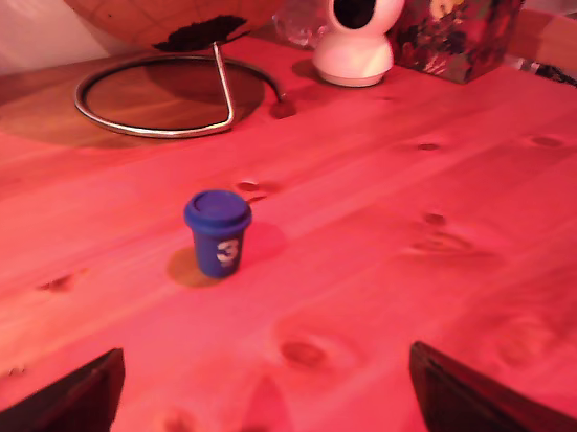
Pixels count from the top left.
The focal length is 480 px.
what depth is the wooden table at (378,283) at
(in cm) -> 26.4 cm
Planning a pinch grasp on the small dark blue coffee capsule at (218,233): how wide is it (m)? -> 0.030 m
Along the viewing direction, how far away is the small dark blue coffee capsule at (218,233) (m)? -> 0.235 m
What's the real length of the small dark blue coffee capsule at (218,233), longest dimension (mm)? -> 47 mm
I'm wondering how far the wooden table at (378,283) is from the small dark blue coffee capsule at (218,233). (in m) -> 0.096 m
